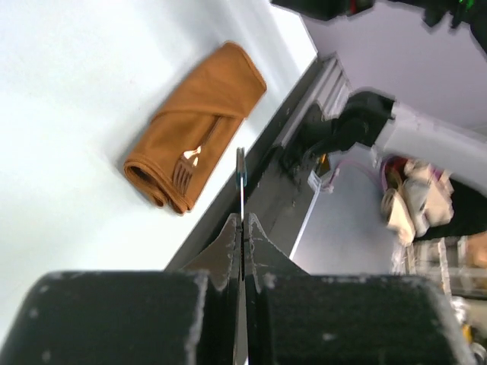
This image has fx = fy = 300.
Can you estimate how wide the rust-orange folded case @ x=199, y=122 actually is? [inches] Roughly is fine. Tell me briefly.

Maybe 4 inches.

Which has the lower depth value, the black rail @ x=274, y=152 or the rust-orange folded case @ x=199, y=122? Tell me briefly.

The rust-orange folded case.

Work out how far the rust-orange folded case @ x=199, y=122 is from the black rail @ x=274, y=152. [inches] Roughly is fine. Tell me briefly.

Looks like 6 inches.

